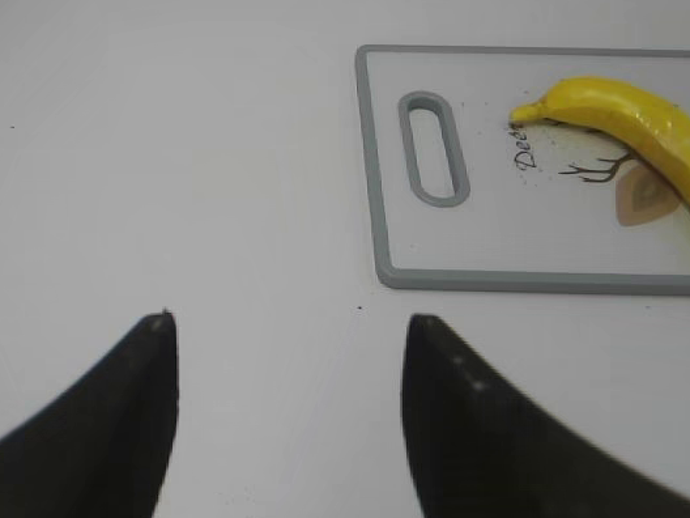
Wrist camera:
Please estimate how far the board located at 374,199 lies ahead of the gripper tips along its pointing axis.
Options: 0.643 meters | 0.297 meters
0.297 meters
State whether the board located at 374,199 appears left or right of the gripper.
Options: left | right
right
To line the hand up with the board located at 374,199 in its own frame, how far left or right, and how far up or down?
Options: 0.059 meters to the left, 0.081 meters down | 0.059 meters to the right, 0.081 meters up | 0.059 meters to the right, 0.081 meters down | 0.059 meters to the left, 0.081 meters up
0.059 meters to the right, 0.081 meters down
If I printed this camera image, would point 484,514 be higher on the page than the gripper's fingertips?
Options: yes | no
no
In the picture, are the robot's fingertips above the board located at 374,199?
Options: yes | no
no
